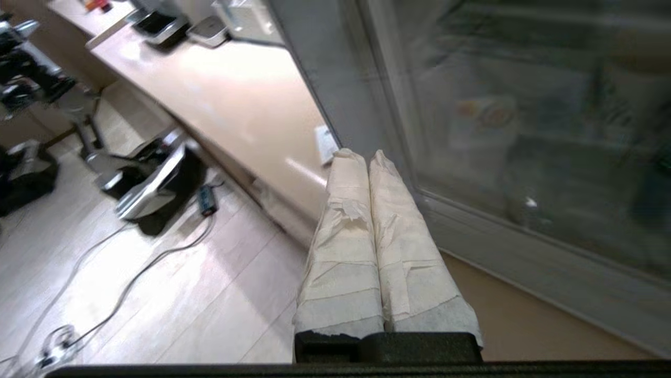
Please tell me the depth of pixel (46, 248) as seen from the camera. 232 centimeters.
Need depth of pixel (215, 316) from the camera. I'd estimate 154 centimeters.
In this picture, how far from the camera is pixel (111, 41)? Close to 155 centimeters.
